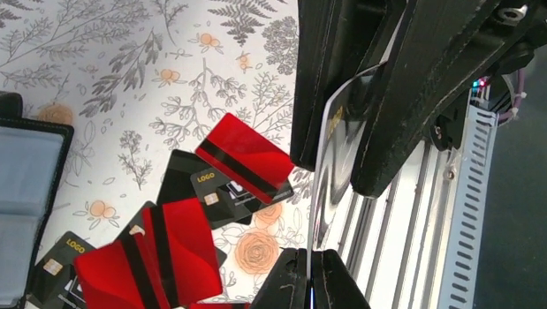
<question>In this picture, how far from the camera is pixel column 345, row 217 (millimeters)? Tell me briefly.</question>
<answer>380 mm.</answer>
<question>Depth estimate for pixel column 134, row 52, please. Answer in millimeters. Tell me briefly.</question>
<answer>Its depth is about 378 mm.</answer>
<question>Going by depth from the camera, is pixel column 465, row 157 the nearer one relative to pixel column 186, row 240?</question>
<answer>No.</answer>
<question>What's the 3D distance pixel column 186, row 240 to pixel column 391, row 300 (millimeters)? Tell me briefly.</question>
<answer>My estimate is 200 mm.</answer>
